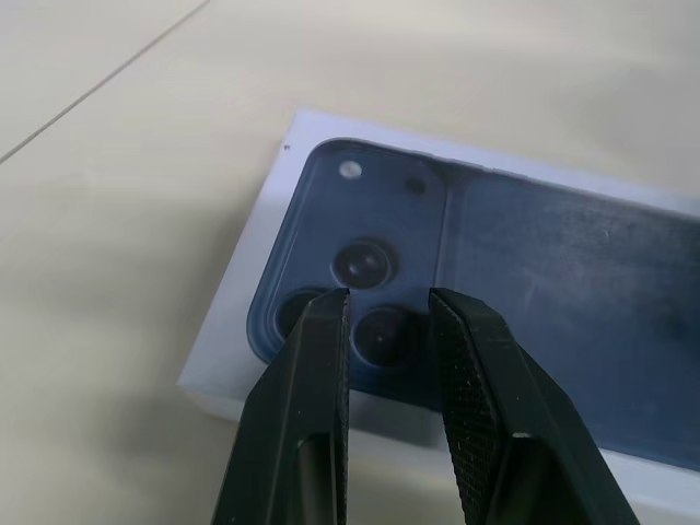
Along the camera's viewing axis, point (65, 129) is 17.2 cm out.
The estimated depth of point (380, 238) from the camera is 11.5 cm.
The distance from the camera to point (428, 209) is 12.3 cm.
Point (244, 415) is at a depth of 6.3 cm.
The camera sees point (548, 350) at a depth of 10.2 cm.
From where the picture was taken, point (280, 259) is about 11.0 cm away.
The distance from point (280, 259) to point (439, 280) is 4.1 cm.
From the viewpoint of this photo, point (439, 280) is 11.1 cm away.
